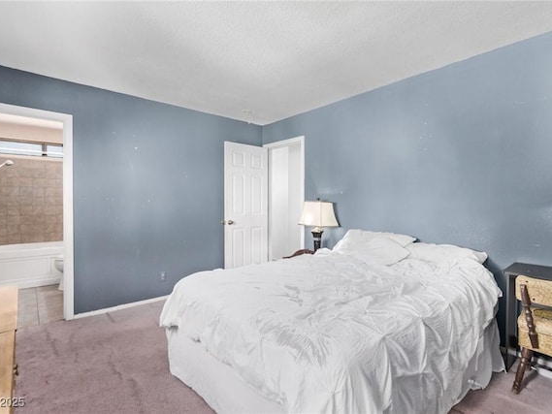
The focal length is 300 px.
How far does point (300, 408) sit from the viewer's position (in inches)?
45.3

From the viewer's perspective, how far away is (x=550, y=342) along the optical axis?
1.79 meters

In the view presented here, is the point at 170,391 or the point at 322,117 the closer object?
the point at 170,391

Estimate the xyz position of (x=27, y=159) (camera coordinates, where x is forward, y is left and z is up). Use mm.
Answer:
(4692, 3858, 739)

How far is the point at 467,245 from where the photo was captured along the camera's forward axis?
2.61m

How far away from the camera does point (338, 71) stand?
2.84 meters

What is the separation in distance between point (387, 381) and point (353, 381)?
0.66 ft

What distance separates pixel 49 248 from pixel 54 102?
2451mm

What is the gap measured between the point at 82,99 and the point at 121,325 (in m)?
2.40

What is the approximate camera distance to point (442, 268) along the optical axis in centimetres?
232

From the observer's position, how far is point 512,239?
236cm

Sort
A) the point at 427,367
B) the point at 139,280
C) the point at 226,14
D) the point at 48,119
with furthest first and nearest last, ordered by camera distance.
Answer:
the point at 139,280, the point at 48,119, the point at 226,14, the point at 427,367

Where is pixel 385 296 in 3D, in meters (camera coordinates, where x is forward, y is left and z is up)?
(1.85, -0.68, -0.56)

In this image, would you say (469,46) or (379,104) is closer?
(469,46)

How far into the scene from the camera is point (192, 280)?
217 centimetres

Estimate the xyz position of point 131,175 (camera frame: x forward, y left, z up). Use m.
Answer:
(3.54, 1.70, 0.37)

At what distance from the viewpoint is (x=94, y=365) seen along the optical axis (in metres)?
2.30

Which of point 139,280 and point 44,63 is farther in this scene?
point 139,280

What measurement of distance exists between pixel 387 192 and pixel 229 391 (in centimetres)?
244

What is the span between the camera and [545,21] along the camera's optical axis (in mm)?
2069

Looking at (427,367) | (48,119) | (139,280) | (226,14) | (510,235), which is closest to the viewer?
(427,367)

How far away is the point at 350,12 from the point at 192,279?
7.01ft

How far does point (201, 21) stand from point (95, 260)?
8.86 feet
